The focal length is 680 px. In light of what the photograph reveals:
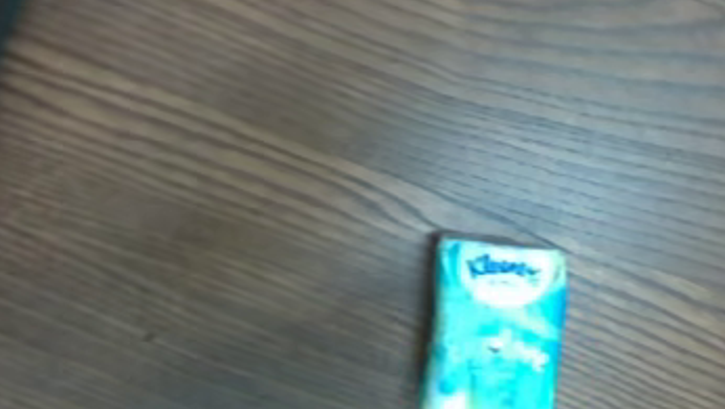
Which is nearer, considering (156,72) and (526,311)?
(526,311)

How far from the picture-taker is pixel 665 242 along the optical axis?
11.31 inches

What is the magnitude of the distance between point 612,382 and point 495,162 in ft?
0.36

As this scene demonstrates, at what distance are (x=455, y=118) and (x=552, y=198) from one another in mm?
54

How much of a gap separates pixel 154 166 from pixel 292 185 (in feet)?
0.18

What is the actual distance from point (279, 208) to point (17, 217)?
103 millimetres

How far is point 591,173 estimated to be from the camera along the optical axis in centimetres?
28.9

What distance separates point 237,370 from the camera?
11.50 inches

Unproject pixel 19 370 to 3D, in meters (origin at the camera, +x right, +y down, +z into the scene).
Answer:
(-0.137, 0.068, 0.295)

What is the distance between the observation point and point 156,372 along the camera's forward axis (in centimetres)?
29.3

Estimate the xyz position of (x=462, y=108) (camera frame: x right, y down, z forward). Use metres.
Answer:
(0.043, -0.041, 0.291)

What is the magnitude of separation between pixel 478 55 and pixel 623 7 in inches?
2.67

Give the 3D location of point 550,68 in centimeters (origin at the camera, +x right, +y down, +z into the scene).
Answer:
(8.1, -5.9, 29.0)

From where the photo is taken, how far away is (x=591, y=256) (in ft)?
0.94

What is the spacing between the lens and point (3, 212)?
0.971 ft

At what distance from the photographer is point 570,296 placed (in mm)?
288

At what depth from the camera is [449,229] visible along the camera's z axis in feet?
0.95

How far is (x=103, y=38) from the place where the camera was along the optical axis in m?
0.30

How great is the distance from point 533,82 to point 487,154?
0.121ft

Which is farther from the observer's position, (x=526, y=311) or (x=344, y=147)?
(x=344, y=147)

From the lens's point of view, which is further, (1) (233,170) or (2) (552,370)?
(1) (233,170)
